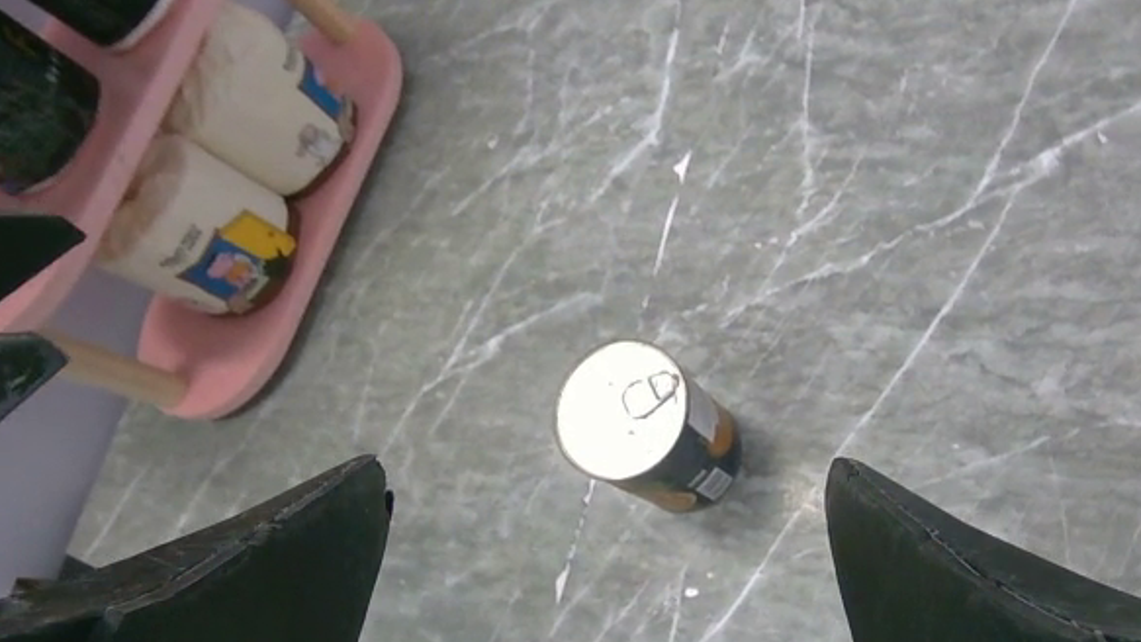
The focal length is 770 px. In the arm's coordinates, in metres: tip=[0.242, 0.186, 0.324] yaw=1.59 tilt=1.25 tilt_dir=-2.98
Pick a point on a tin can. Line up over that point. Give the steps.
Tin can: pixel (640, 427)
Going straight down, the gripper lands at: (861, 595)
Error right in the picture ≈ -0.084 m
Error up in the picture ≈ 0.078 m
Picture right, in the arm's axes = (cos(yaw), sin(yaw)) = (cos(1.59), sin(1.59)) = (-0.019, 1.000)
Picture up, in the arm's axes = (-sin(yaw), cos(yaw)) = (-1.000, -0.019)
Move = error right × picture right + error up × picture up = -0.084 × (-0.019, 1.000) + 0.078 × (-1.000, -0.019) = (-0.076, -0.085) m
Target = tip + move = (0.242, 0.186) + (-0.076, -0.085) = (0.166, 0.101) m
Distance to move = √((-0.076)² + (-0.085)²) = 0.114 m
Lined up before moving (within 0.02 m)? 0.114 ≥ 0.02, so no
